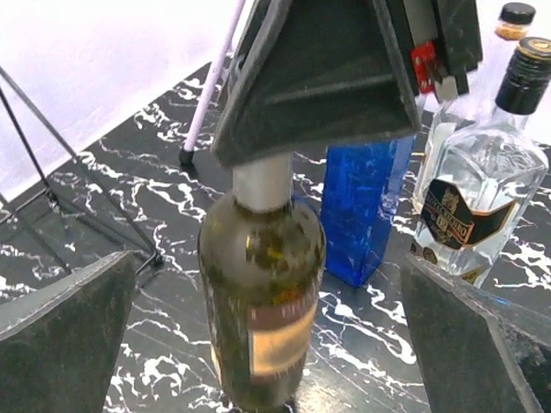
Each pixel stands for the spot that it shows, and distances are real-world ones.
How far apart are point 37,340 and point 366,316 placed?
41.7 cm

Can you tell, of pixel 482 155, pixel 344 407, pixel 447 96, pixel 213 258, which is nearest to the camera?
pixel 447 96

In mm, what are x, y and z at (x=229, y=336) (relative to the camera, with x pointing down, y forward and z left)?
(82, 284, 29)

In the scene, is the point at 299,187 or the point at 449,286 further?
the point at 299,187

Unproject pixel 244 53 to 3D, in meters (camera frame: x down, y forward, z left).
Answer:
(-0.065, 0.192, 0.013)

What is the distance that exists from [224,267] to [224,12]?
758mm

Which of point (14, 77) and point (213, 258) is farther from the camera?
point (14, 77)

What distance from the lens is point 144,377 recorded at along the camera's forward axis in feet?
1.377

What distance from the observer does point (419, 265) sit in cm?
13.0

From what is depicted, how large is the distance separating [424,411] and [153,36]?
661 millimetres

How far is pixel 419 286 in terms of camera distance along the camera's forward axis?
0.129 m

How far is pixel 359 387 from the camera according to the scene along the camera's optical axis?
416mm

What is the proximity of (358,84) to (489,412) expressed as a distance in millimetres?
105

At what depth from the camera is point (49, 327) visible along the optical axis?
0.093 m

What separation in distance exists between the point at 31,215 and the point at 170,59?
370 millimetres

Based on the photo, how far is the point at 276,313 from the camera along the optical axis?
0.837ft

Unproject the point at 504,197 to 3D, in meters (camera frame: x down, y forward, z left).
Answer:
(-0.007, 0.352, -0.178)

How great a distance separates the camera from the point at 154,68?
76.2 centimetres

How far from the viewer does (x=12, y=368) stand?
80mm

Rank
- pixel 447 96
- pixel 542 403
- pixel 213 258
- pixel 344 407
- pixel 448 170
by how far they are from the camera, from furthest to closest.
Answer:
pixel 344 407 → pixel 448 170 → pixel 213 258 → pixel 447 96 → pixel 542 403

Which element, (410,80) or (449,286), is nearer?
(449,286)

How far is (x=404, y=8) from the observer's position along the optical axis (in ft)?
0.462

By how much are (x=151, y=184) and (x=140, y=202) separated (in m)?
0.038
